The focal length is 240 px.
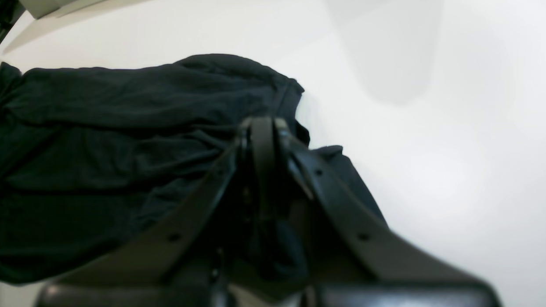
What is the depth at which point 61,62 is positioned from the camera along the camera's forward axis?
0.45 metres

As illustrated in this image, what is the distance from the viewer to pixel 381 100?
0.26 m

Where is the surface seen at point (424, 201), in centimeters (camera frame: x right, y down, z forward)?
(12.4, 3.9, 19.6)

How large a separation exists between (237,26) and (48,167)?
0.33 m

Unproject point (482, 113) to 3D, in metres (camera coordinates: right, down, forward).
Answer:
(0.197, -0.038, 0.225)

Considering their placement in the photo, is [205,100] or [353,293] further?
[205,100]

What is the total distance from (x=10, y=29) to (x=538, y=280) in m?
1.06

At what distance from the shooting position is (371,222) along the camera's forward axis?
6.1 centimetres

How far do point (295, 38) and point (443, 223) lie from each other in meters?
0.29

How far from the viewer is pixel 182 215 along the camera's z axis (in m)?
0.07

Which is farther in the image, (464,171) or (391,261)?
(464,171)

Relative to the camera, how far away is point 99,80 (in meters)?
0.36

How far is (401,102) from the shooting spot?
250 millimetres

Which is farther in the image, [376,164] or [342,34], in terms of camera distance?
[342,34]

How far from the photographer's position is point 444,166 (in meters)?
0.21

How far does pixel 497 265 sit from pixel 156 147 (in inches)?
12.66

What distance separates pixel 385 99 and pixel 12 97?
599 mm

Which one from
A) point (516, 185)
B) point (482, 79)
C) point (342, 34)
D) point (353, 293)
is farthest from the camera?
point (342, 34)

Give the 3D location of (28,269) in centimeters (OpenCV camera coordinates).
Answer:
(-25.0, 11.8, 23.9)

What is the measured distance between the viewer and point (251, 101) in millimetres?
260

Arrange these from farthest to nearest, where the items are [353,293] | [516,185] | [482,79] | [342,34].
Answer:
1. [342,34]
2. [482,79]
3. [516,185]
4. [353,293]

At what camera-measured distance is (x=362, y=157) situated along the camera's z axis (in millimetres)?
227

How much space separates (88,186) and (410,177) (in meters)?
0.34
